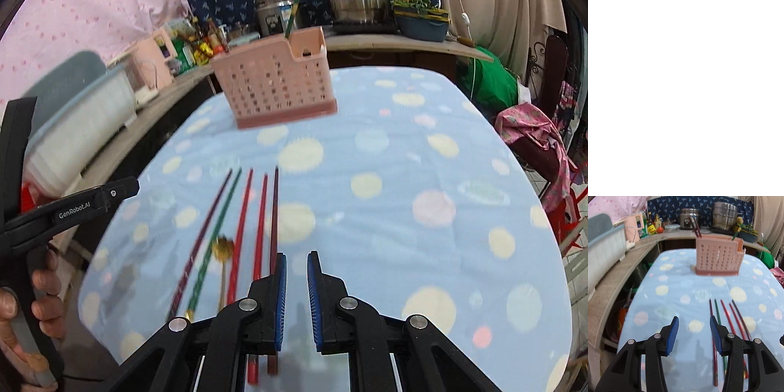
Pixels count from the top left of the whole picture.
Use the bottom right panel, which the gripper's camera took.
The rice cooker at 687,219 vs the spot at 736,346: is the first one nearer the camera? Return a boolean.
False
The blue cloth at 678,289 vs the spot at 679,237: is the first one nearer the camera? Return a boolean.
True
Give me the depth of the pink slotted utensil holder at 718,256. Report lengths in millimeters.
Approx. 283 mm.
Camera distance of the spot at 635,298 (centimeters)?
Approx. 29.0 cm.
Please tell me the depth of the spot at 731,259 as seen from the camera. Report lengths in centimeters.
Approx. 28.8 cm.
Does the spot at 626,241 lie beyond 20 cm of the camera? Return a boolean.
True
